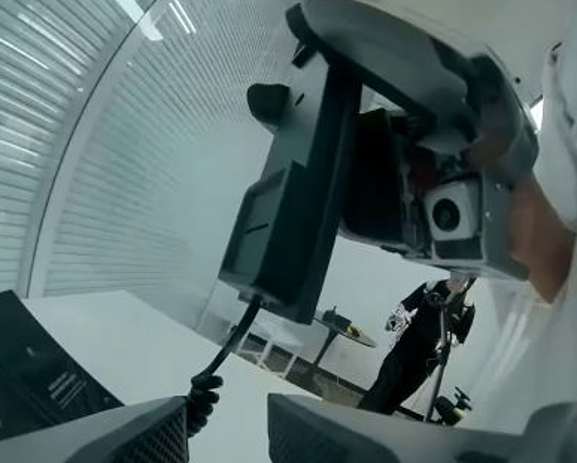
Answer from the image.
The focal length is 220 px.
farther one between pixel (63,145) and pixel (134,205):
pixel (134,205)
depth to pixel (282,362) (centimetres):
211.7
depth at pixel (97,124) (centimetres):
34.0
